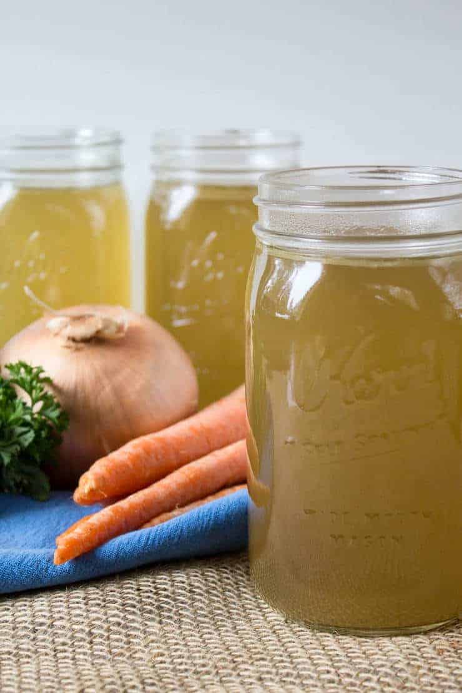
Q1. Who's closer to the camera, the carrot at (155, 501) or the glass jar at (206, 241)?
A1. The carrot.

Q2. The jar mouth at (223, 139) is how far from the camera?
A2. Roughly 0.82 m.

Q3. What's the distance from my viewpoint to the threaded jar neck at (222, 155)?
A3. Roughly 0.81 m.

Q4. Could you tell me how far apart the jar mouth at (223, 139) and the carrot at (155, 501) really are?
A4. Roughly 0.23 m.

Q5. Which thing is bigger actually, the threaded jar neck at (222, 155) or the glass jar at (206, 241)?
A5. The glass jar.

